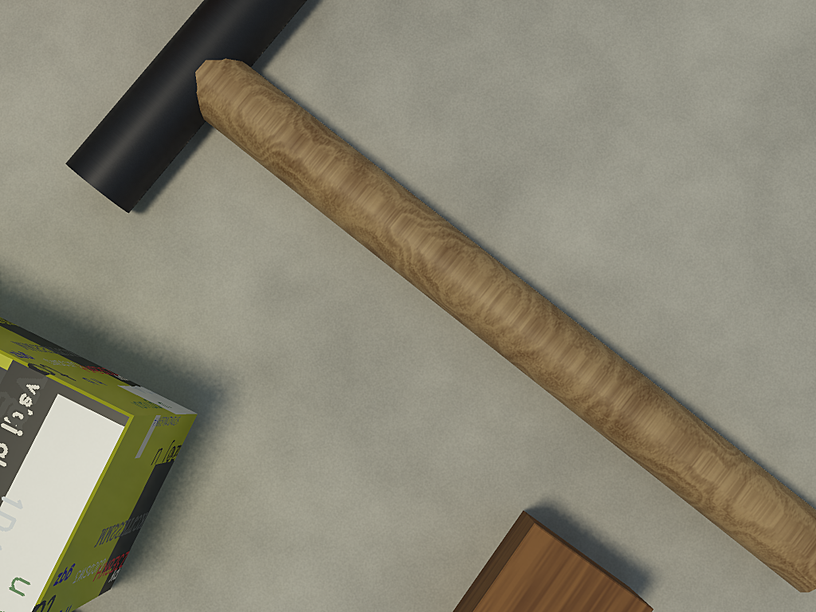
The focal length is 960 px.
How much further from the camera does the spot at (x=231, y=127) appear to be than the spot at (x=71, y=430)?
A. 0.064 metres
B. 0.093 metres
A
How much further from the camera does the spot at (x=463, y=453) appear to be than the spot at (x=29, y=388)?
A. 0.037 metres
B. 0.131 metres
C. 0.069 metres
D. 0.020 metres
C
How much further from the camera does the spot at (x=219, y=582) appear to be than the spot at (x=119, y=441)?
A. 0.068 metres
B. 0.047 metres
C. 0.099 metres
D. 0.144 metres
A
How far into the scene is the spot at (x=269, y=62), counting from the camera?
A. 0.186 metres
B. 0.354 metres
B
Roughly how far is the spot at (x=269, y=62) from the spot at (x=119, y=441) in the actual scene?
A. 0.258 metres
B. 0.158 metres
B
